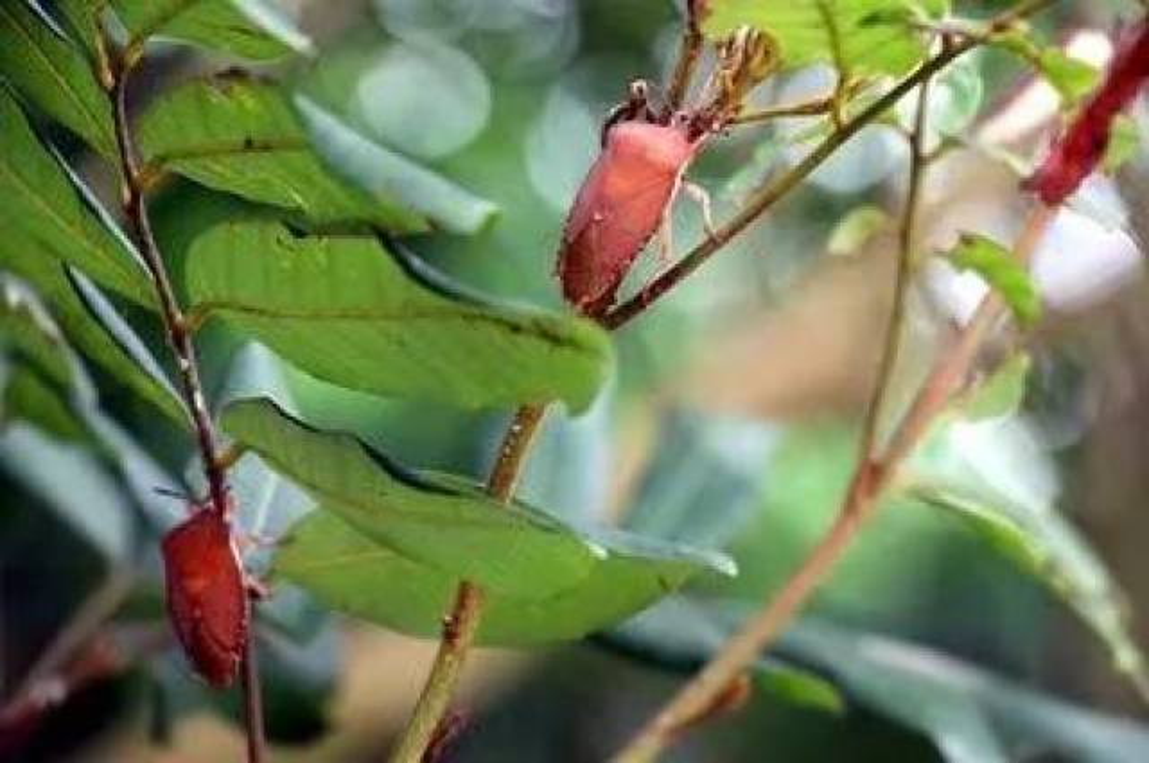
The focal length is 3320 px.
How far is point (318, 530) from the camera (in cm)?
45.5
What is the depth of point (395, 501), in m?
0.383
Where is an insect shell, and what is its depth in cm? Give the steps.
Pixel: (620, 209)
Edges: (571, 304), (674, 119)
Size in pixels = √((674 − 571)² + (304 − 119)²) = 212 px
Actual size ≈ 2.4 cm
Distance from the camera = focal length × actual size / size in pixels = 3320 × 2.4 / 212 = 37.6 cm
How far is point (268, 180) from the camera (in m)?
0.388
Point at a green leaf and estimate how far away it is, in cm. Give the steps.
Pixel: (505, 611)
Edges: (275, 571), (727, 571)
Size in pixels = 727 − 275 = 452 px
Actual size ≈ 6.2 cm
Distance from the camera = focal length × actual size / size in pixels = 3320 × 6.2 / 452 = 45.5 cm
